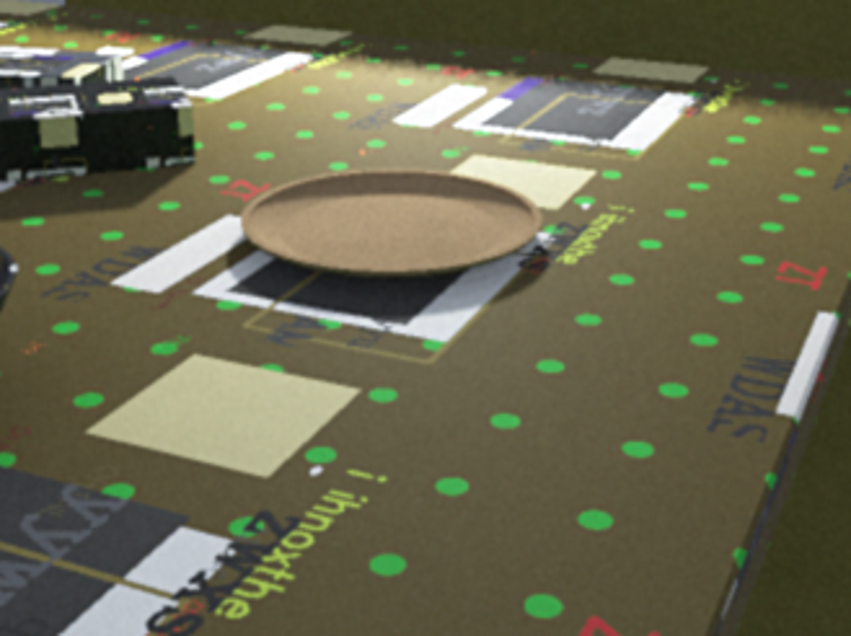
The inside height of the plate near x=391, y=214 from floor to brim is 0.8 cm.
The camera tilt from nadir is 66 deg.
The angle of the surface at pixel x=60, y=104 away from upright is 89 deg.
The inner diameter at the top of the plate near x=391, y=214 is 14.9 cm.
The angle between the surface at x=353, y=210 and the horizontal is 0 deg.
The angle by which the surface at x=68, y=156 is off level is 90 deg.
